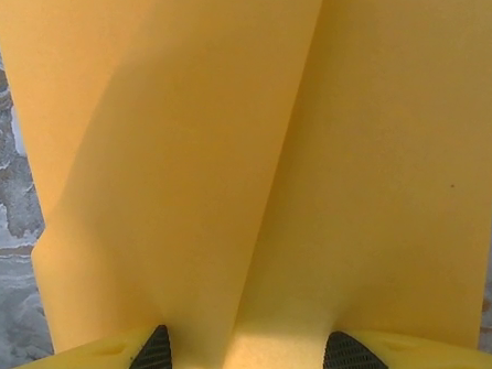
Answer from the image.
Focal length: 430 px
(1) For the TCP to reach the raised ridge @ (232, 136), what translation is needed in the TCP frame (m)? Answer in JSON. Use signs: + is right and up and forward.
Solution: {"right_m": -0.005, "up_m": 0.045, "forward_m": 0.007}
